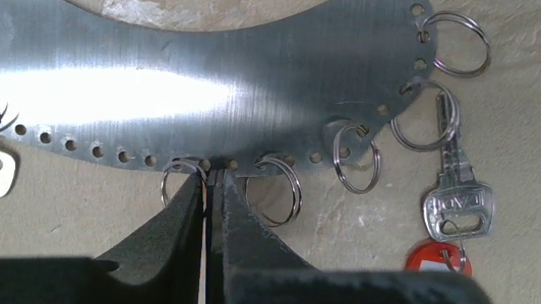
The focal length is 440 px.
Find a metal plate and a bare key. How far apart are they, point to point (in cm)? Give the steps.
Metal plate: pixel (141, 93), depth ≈ 15.3 cm
Bare key: pixel (459, 201), depth ≈ 15.1 cm
Gap in the image plane ≈ 11.7 cm
Depth gap = 15.3 − 15.1 = 0.2 cm
Total distance = √(gap in the image plane² + depth gap²) = √(11.7² + 0.2²) = 11.7 cm
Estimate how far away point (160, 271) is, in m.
0.063
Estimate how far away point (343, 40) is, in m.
0.146
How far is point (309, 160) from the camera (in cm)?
15.3
